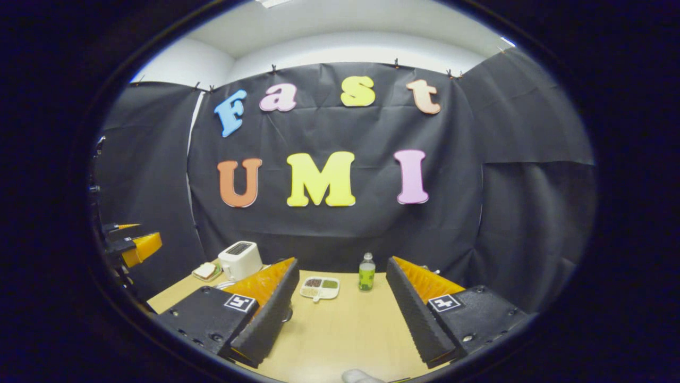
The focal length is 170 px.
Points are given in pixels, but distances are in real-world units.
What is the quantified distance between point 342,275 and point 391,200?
48.4cm

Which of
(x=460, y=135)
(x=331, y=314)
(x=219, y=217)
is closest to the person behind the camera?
(x=331, y=314)

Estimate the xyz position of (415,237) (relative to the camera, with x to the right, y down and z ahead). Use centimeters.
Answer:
(39.8, 25.3, 83.0)

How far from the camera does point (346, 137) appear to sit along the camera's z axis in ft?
2.83

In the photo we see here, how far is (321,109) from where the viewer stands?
85.5cm

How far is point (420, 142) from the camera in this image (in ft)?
2.65

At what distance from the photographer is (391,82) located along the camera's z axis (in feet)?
2.65

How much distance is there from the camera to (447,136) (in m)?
0.78

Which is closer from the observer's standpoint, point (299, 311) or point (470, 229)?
point (299, 311)

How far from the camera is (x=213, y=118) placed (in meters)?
0.84

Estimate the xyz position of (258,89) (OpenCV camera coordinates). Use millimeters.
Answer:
(-568, -834, 853)

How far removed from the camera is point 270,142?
0.86 meters

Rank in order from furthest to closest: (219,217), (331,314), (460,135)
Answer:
(219,217) > (460,135) > (331,314)

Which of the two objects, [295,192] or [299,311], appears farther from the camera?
[295,192]

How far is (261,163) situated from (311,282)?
0.73 m

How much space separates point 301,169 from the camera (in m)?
0.88

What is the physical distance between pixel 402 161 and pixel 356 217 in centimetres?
40.7

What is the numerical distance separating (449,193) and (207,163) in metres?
1.49

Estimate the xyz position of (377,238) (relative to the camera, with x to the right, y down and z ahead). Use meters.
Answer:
(0.186, 0.247, 0.844)

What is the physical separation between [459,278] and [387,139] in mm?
1090

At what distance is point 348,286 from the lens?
2.123 ft

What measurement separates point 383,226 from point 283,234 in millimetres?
529

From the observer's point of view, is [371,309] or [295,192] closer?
[371,309]
